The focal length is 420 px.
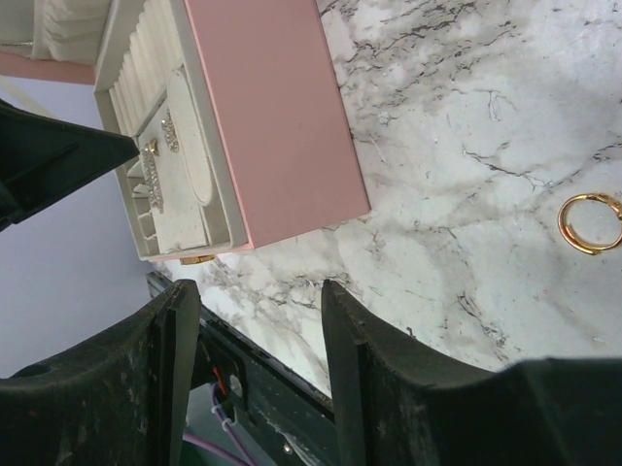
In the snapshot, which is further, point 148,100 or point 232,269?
point 232,269

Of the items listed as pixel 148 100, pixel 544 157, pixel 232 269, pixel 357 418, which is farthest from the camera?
pixel 232 269

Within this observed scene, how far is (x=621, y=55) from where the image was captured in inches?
5.47

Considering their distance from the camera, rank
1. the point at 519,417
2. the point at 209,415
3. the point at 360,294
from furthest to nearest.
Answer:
the point at 209,415, the point at 360,294, the point at 519,417

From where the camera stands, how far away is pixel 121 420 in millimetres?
72

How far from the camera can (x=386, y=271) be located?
9.84 inches

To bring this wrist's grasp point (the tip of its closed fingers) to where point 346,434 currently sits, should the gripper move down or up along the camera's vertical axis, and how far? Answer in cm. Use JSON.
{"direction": "down", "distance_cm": 2.6}

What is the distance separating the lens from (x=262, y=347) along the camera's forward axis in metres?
0.423

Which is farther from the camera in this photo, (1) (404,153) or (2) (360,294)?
(2) (360,294)

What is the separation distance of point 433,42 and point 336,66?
0.065 meters

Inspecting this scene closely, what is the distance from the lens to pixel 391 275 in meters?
0.248

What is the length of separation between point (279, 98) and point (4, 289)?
664 millimetres

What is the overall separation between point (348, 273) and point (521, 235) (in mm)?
120

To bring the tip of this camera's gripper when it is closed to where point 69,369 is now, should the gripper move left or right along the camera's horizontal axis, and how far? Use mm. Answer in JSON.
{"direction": "left", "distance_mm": 23}

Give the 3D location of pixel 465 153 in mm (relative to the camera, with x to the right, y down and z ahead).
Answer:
(67, -35, 190)

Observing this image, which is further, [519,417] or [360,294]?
[360,294]

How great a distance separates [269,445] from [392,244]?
34.4 cm

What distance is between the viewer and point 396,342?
9.0cm

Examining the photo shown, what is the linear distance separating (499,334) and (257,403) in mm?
342

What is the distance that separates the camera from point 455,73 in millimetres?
184

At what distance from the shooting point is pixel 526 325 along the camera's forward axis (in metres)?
0.188

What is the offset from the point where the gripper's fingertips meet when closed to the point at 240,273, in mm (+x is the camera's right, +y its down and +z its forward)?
(-53, 21, 273)

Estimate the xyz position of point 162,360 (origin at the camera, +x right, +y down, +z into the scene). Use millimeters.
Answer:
(-35, 31, 97)

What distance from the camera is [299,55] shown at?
0.737ft

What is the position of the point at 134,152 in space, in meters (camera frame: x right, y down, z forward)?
(-0.117, -0.053, 0.269)

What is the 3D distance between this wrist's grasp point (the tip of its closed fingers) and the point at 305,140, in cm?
10.3

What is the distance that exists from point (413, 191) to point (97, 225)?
2.140ft
